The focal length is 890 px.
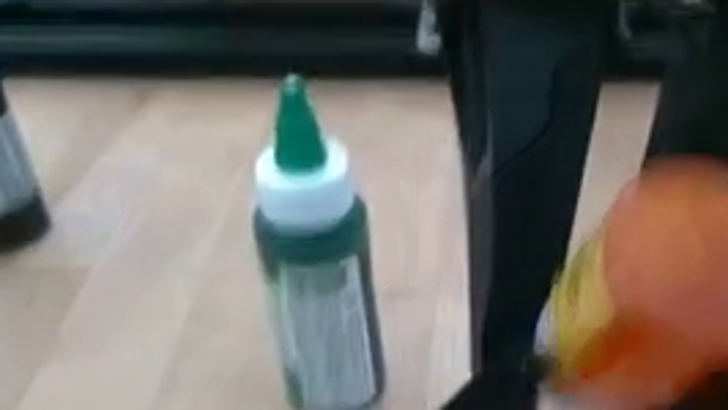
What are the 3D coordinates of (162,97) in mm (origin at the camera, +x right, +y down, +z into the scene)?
(-103, -57, 495)

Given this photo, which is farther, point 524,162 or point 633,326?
point 524,162

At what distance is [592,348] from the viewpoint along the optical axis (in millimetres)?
80

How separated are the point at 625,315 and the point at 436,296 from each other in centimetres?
27.9

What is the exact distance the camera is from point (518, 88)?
11.2 centimetres

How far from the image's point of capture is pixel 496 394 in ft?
0.291

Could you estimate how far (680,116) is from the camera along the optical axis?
0.430 ft

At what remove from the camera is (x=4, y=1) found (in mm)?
552

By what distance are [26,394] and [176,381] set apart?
51 mm

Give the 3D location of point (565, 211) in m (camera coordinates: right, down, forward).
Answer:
(0.027, 0.001, 0.115)

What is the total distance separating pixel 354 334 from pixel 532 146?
181 mm

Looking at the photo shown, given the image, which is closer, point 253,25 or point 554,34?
point 554,34

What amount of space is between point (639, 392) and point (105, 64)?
0.472 m

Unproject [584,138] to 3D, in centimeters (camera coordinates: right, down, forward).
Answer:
(2.9, -0.9, 11.4)

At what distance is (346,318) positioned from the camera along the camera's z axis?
0.280m

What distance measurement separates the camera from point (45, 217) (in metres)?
0.409

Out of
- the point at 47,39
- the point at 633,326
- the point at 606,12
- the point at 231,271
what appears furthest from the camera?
the point at 47,39

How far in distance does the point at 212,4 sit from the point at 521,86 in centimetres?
44.9

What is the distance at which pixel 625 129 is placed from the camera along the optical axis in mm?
433

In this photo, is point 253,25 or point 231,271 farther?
point 253,25

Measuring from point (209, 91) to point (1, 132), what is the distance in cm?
14.0

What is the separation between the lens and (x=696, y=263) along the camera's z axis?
72 millimetres

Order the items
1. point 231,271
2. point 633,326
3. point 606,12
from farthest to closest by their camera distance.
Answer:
point 231,271
point 606,12
point 633,326
